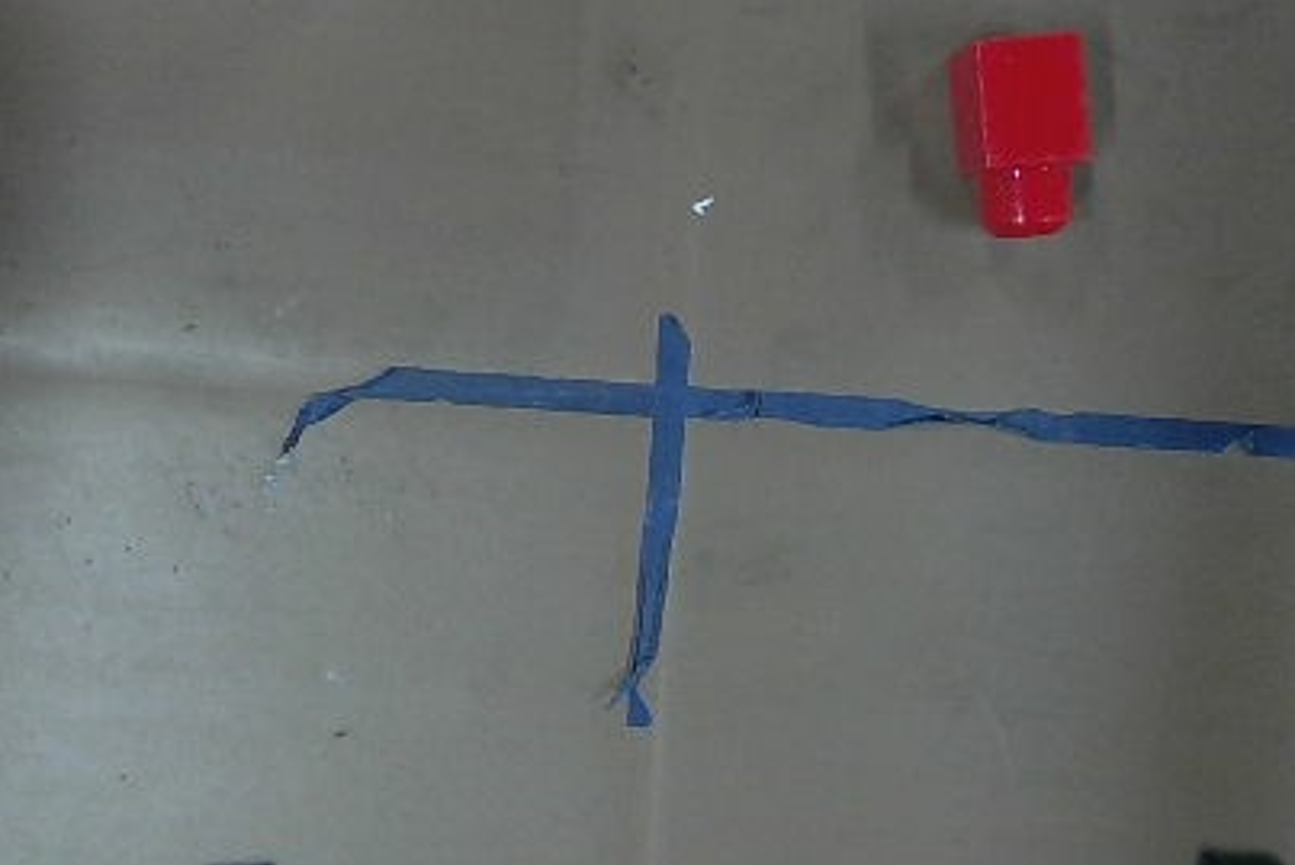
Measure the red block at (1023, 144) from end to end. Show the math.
Actual span ≈ 5.7 cm
Opposite edges: (1014, 36), (1031, 234)
Span in pixels = √((1031 − 1014)² + (234 − 36)²) = 199 px
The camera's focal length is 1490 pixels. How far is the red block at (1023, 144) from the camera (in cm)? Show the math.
Depth = focal length × actual span / span in pixels = 1490 × 5.7 / 199 = 42.7 cm
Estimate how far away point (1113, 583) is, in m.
0.466
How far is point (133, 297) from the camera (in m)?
0.451
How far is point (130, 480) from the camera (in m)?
0.455
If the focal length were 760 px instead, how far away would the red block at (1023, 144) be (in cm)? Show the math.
Depth = focal length × actual span / span in pixels = 760 × 5.7 / 199 = 21.8 cm
